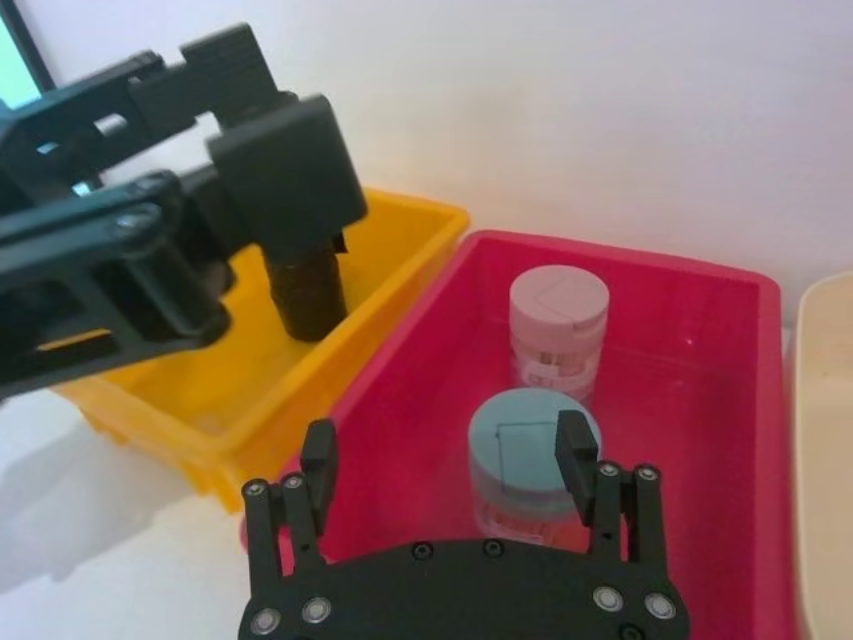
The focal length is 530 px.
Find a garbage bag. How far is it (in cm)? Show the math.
Pixel: (304, 286)
Edge pixels: (273, 301), (343, 288)
Apparent span = √((343 − 273)² + (301 − 288)²) = 71 px
Actual span ≈ 4.8 cm
Distance = focal length × actual span ÷ apparent span = 530 × 4.8 ÷ 71 = 35.8 cm
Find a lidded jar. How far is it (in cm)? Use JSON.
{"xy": [533, 447], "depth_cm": 19.2}
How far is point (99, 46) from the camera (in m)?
0.573
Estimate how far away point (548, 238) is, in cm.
33.3
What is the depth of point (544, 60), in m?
0.345
